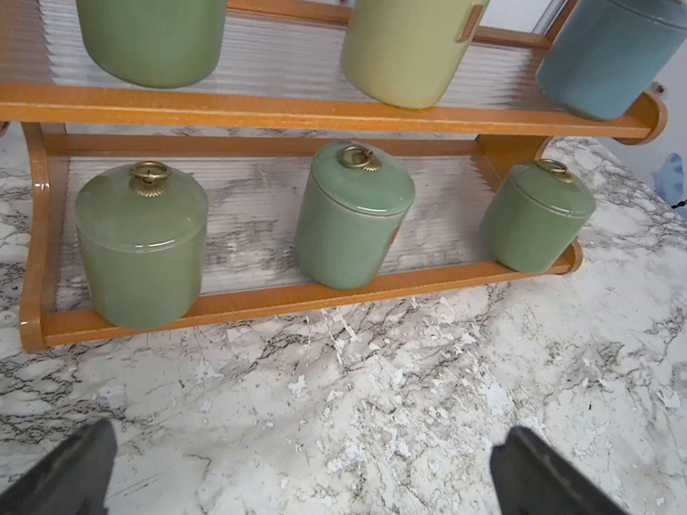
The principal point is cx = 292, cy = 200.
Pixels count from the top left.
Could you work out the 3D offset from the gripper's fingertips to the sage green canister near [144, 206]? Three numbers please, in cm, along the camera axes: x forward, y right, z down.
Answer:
(13.5, -8.9, -5.3)
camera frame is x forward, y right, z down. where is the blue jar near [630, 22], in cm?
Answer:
(27.9, 22.7, -12.2)
